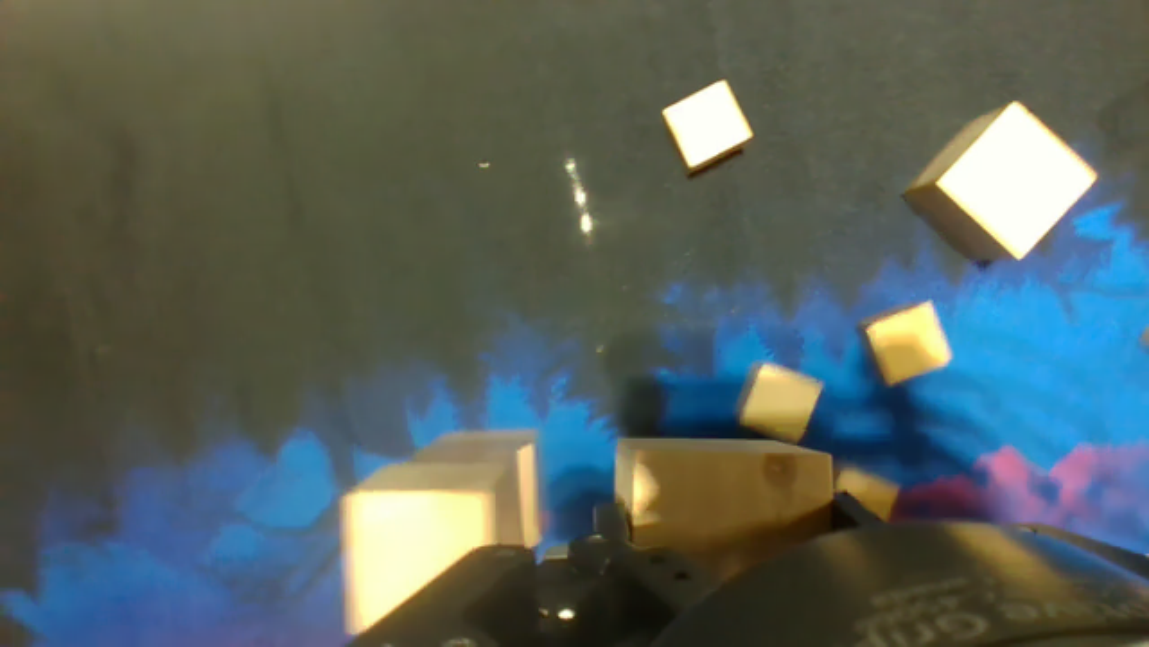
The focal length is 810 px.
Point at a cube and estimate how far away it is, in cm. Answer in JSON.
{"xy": [907, 340], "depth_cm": 38.5}
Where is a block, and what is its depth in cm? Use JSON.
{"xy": [1008, 177], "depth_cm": 35.7}
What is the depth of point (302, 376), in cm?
42.9
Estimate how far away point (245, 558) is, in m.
0.437
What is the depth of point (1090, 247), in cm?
40.5
